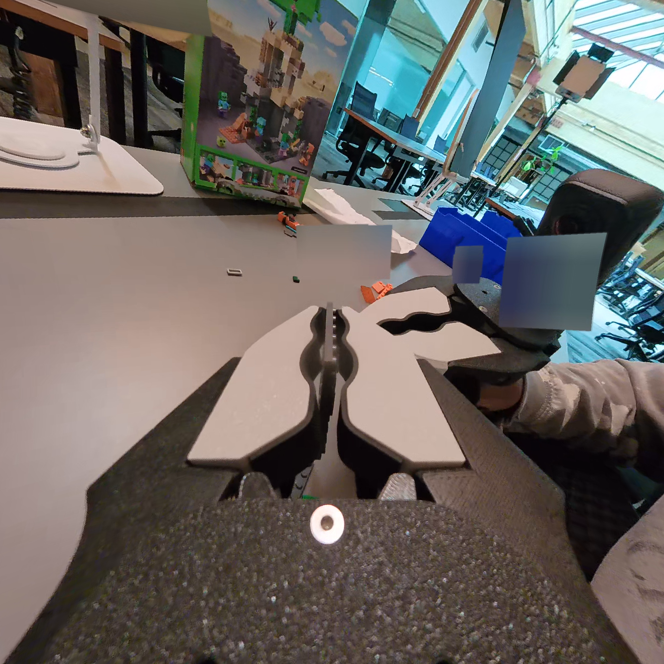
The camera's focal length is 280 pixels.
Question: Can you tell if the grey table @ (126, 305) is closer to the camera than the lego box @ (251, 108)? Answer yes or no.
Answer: Yes.

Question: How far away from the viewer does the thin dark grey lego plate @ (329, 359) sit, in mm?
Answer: 127 mm.

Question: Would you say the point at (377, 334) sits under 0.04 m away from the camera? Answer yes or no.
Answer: No.

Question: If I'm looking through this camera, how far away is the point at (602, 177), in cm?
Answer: 14.4 cm.

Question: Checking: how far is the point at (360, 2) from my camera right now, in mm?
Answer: 4529 mm.

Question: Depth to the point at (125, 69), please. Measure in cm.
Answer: 310.8 cm.

